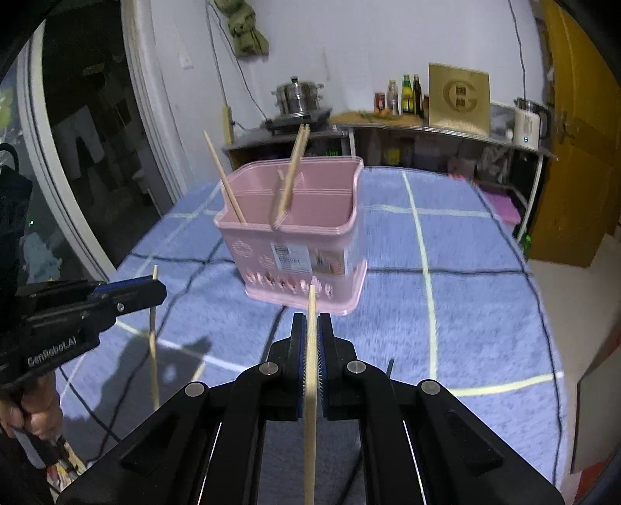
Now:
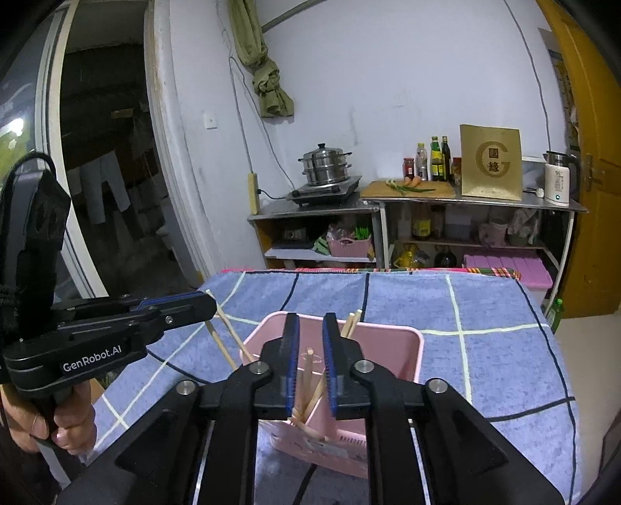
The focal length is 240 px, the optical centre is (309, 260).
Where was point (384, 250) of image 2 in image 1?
hidden
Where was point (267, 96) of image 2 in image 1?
[242, 37]
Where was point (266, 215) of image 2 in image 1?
[240, 145]
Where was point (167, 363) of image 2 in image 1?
[153, 258]
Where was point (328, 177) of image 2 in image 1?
[300, 107]
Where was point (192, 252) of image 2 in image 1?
[169, 185]
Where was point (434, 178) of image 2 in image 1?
[404, 111]
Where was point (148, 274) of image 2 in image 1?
[125, 223]
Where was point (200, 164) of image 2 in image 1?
[177, 100]
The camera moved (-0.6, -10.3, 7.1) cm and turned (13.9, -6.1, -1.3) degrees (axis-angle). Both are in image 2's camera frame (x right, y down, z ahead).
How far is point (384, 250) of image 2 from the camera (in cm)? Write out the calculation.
In image 1: hidden, so can't triangulate
Estimated depth: about 112.6 cm
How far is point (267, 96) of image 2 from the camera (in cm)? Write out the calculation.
In image 1: (242, 37)
Lens distortion: too large to triangulate
Estimated depth: about 128.8 cm
